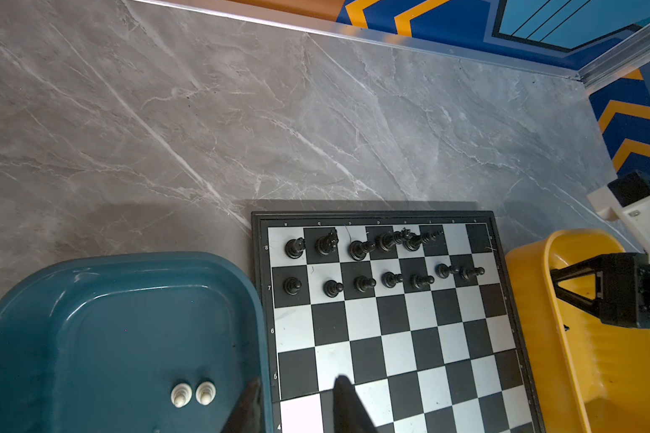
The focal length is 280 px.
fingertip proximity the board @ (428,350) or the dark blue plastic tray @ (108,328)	the dark blue plastic tray
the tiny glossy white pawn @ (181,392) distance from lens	229 millimetres
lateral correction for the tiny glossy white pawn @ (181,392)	left
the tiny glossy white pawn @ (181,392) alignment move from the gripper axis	left: 93 millimetres, down: 124 millimetres
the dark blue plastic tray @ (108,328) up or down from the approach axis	down
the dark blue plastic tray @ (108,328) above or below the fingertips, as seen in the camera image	above
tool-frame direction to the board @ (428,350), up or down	down
